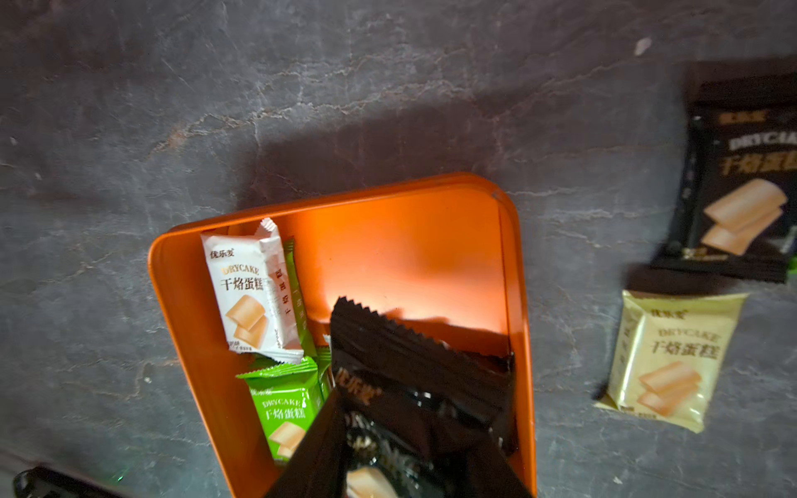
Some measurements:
the white packet seen at <247, 270> real-world length ... 76 millimetres.
breadth of the white packet seen at <247, 270> ... 47 millimetres.
range to the black packet seen at <433, 453> ... 64 millimetres.
